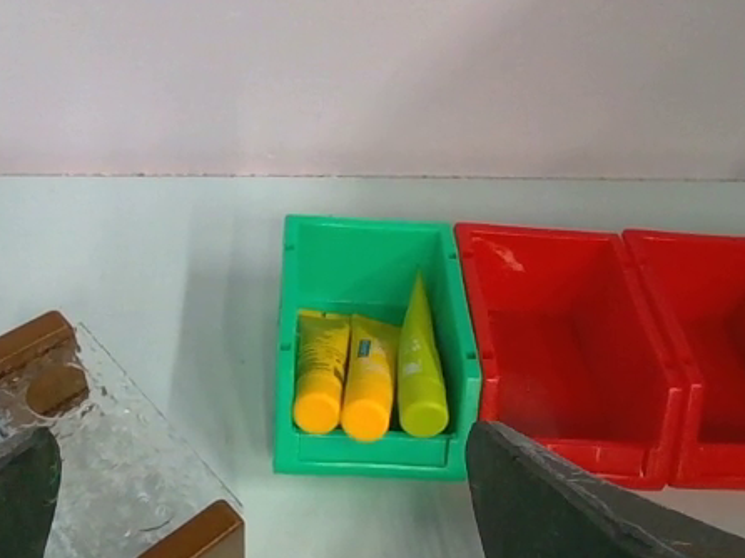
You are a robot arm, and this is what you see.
how much further forward from the gripper tips to the yellow tube seen at 368,405
Give it in cm. Number only.
16.5
If the hand keeps moving straight where it points, how far until the fingertips are level with the green tube seen at 421,400 (cm)? Number only.
17.1
